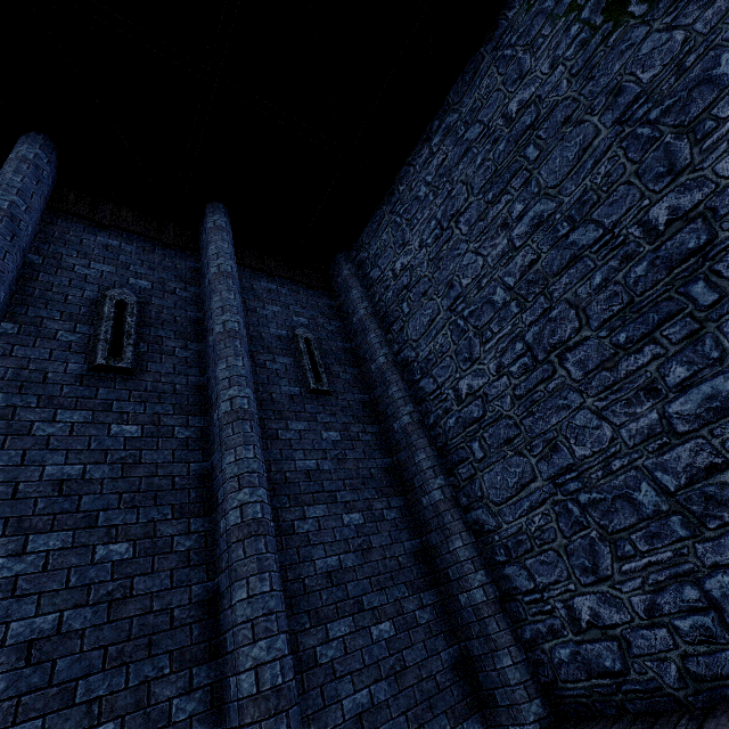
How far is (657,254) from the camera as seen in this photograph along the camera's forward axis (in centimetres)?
441

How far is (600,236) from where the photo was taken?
495cm

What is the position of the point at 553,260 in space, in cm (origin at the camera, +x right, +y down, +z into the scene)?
(282, -156, 545)

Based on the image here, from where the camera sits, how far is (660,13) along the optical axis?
4.75 m

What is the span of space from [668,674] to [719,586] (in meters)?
1.13

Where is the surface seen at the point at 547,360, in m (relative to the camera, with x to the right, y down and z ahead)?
(2.66, -0.06, 5.30)

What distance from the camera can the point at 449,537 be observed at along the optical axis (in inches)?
231

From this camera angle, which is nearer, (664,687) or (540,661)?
(664,687)

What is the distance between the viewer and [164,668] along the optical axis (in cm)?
359

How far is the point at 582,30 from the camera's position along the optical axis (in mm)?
5570

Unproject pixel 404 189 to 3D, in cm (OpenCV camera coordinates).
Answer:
(95, -411, 856)

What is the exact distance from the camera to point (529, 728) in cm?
452

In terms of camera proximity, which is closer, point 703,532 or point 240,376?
point 703,532

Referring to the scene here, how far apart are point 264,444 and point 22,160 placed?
5.84 m

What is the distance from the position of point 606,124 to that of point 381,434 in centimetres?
611

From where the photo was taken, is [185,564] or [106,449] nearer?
[185,564]

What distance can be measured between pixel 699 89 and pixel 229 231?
762 centimetres

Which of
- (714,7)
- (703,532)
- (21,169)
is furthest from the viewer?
(21,169)

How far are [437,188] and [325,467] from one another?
6062 millimetres

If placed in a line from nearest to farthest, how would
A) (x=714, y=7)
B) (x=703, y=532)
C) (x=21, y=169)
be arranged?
(x=703, y=532) < (x=714, y=7) < (x=21, y=169)

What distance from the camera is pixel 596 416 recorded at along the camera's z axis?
4.70 m

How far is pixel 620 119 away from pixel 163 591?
8.17 metres

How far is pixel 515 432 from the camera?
555cm
